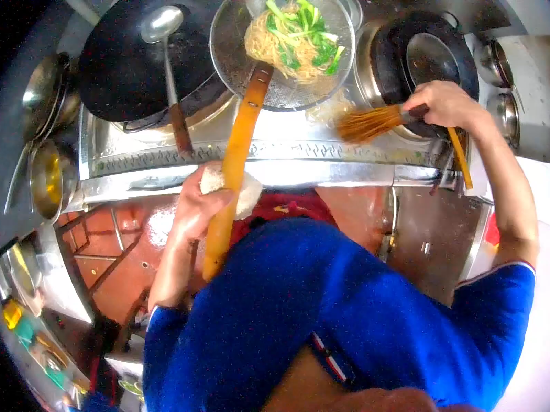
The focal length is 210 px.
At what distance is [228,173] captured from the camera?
1.039 ft

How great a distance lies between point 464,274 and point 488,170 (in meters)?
1.03

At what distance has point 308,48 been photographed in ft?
1.14

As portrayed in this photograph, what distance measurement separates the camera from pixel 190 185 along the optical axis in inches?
11.93

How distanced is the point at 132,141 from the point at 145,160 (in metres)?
0.08

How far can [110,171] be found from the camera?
0.52m

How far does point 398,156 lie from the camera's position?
65.0 centimetres

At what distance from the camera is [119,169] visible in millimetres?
533

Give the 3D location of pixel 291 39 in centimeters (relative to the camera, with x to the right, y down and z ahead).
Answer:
(2.0, -33.5, 32.9)

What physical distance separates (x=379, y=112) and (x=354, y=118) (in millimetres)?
70

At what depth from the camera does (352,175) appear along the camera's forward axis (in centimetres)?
59.2

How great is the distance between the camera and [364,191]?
1771mm

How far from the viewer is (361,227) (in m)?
1.67

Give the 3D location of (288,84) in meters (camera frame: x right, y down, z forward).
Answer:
(0.021, -0.245, 0.376)

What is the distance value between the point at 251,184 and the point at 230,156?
6.2 centimetres

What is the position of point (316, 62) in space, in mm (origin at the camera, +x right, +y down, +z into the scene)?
(78, -307, 371)
